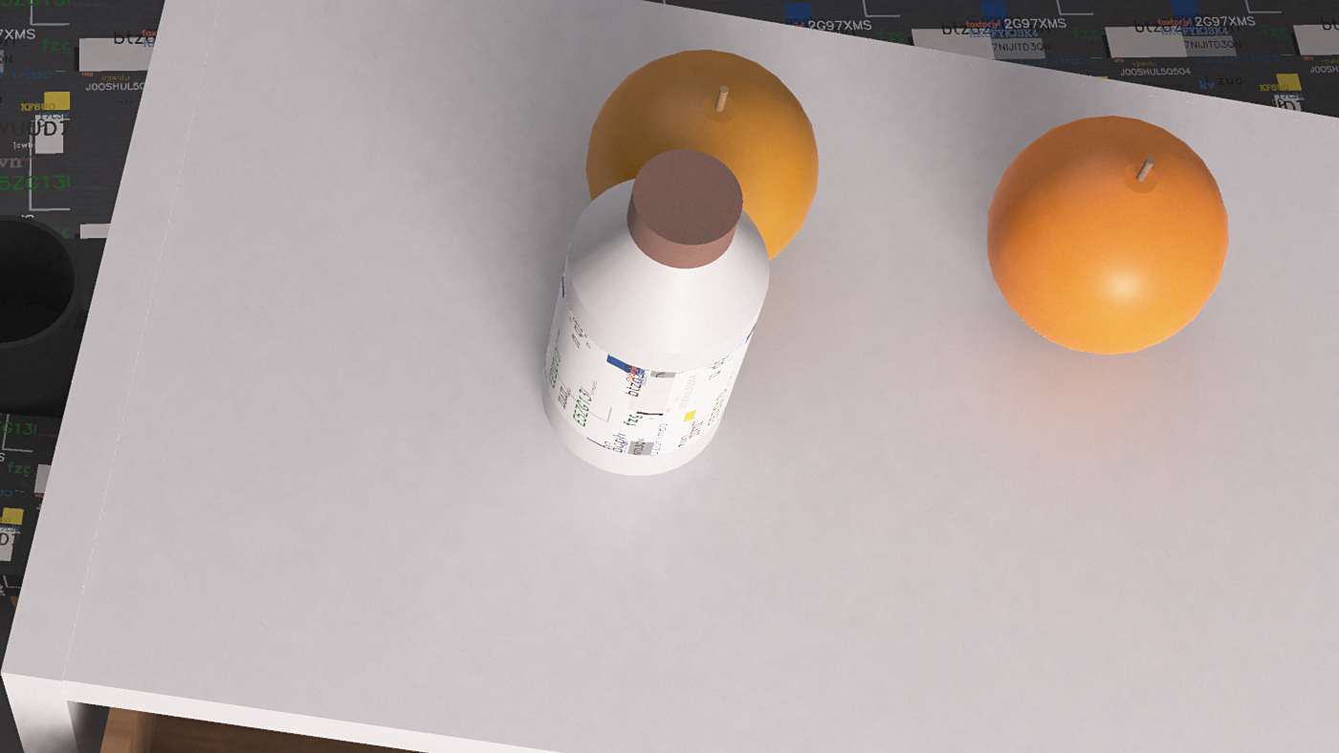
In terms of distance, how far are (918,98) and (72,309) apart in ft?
1.652

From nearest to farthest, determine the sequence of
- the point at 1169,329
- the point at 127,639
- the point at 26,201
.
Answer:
the point at 127,639
the point at 1169,329
the point at 26,201

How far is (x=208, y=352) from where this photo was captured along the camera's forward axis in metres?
0.755

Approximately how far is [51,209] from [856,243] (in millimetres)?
1405

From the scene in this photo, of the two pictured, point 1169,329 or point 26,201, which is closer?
point 1169,329

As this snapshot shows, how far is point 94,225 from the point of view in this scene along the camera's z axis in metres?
2.079

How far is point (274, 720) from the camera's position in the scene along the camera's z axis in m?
0.714

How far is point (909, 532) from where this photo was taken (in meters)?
0.760

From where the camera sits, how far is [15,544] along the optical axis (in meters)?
1.178

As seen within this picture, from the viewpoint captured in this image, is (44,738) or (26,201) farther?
(26,201)

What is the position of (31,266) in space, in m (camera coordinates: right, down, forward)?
(-0.317, -0.055, 1.228)

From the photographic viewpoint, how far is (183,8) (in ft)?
2.654

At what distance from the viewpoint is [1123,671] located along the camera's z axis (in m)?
0.749

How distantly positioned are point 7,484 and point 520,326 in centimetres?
50.3

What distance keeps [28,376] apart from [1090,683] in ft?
2.063

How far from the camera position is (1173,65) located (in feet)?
7.587

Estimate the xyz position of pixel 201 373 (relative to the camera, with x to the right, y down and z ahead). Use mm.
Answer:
(-142, -1, 751)
